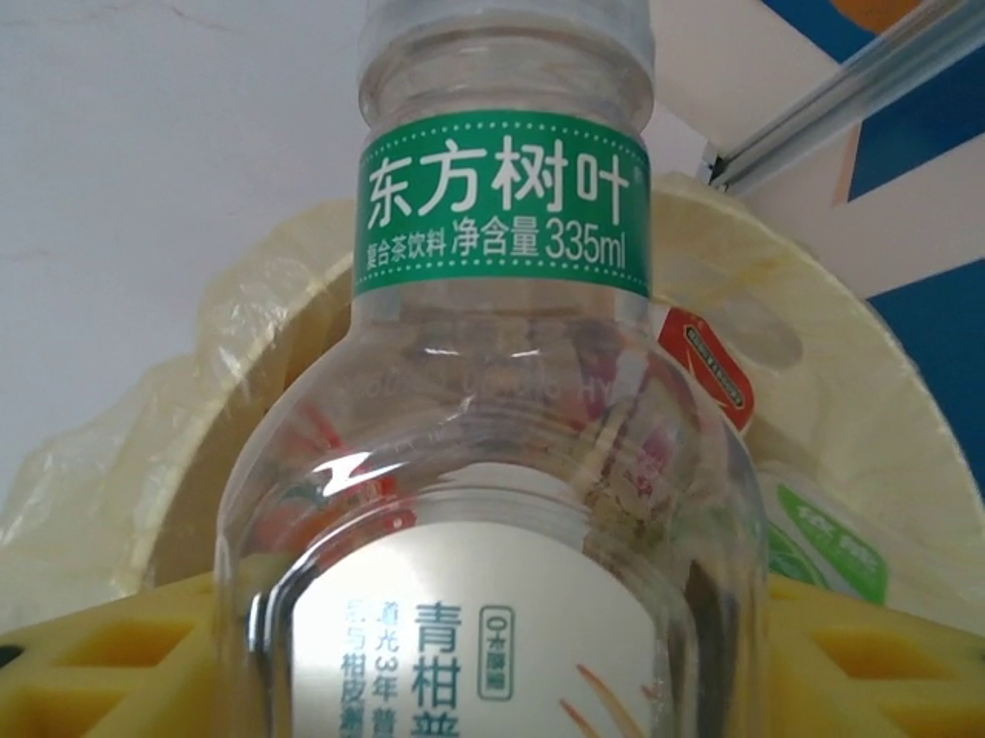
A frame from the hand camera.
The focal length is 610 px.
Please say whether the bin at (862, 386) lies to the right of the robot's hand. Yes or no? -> yes
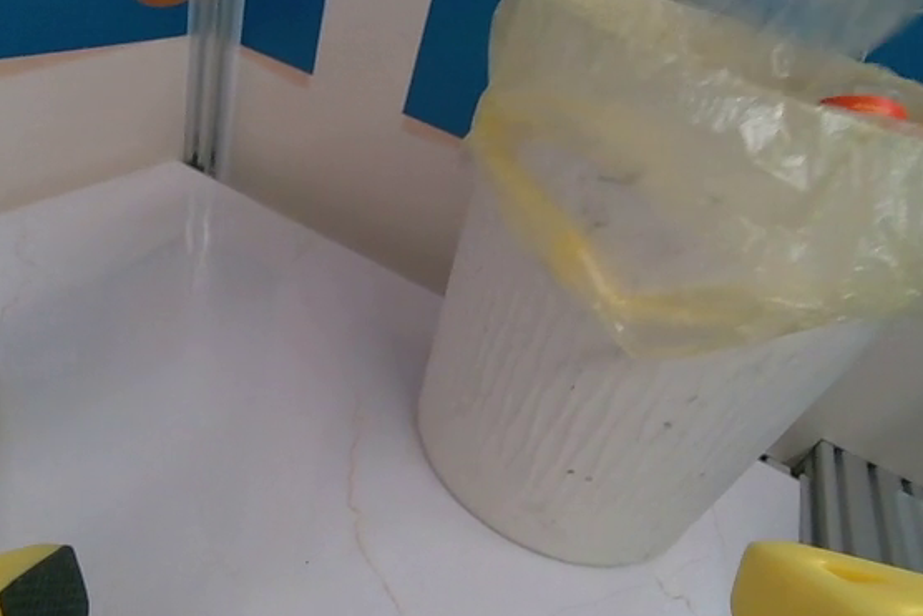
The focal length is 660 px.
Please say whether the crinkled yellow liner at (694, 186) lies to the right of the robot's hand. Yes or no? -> yes
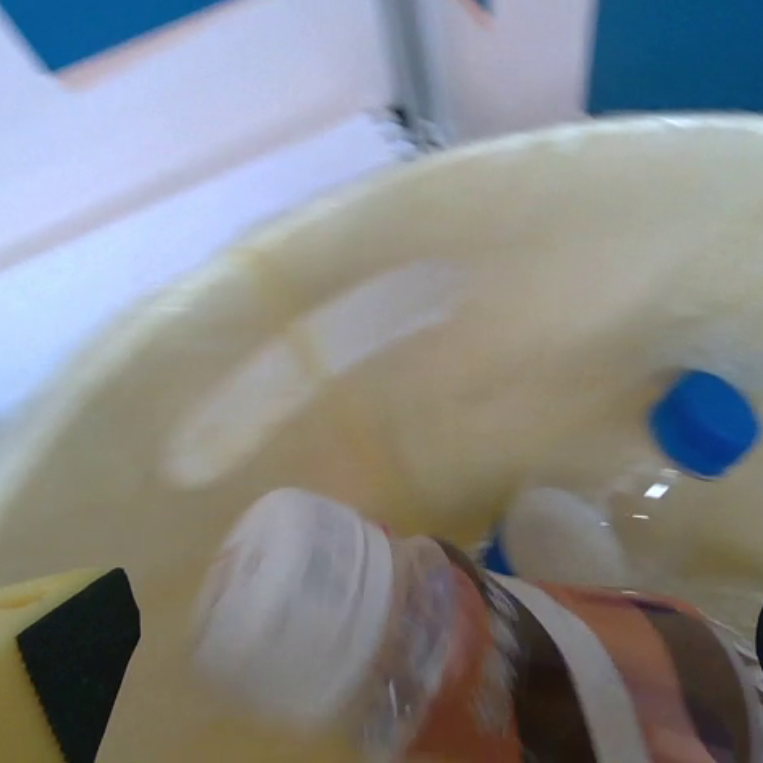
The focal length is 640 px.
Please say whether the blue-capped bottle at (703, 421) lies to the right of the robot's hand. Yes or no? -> yes
